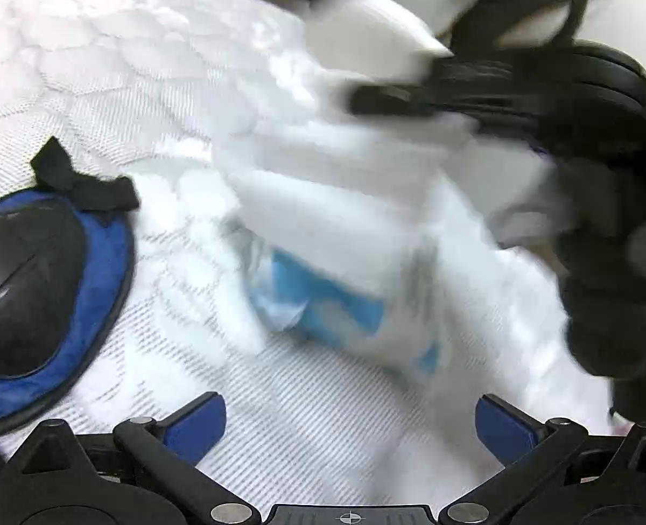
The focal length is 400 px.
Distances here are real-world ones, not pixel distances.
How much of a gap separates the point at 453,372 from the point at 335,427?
0.100 m

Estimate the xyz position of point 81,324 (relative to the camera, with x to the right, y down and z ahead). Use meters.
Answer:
(-0.097, 0.022, 0.139)

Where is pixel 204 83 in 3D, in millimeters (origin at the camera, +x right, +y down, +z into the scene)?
(-95, -142, 289)

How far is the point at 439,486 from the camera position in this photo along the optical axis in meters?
0.186

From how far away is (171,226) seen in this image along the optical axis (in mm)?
199

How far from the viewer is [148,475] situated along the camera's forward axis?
70 millimetres

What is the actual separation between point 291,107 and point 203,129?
99 millimetres

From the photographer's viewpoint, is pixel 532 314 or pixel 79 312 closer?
pixel 79 312

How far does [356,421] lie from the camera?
18.5 cm

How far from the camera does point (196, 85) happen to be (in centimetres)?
28.3

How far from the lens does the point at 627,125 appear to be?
0.085 metres

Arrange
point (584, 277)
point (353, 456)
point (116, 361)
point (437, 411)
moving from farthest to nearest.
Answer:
point (437, 411)
point (353, 456)
point (116, 361)
point (584, 277)

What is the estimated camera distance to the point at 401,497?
17.1 centimetres

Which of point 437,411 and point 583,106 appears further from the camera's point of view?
point 437,411

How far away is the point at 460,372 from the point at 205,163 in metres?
0.208

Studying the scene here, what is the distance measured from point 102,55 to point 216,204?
17.6cm

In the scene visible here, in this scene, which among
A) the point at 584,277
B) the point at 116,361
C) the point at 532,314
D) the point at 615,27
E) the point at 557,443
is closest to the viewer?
the point at 557,443

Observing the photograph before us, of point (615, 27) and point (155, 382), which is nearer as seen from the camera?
point (155, 382)

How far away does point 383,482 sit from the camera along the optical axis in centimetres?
17.2

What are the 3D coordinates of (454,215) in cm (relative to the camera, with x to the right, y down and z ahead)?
(12.3, -4.6, 36.7)

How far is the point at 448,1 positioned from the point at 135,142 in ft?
4.169

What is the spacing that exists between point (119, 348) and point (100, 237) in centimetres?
4.9

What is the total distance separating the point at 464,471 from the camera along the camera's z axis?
199 mm
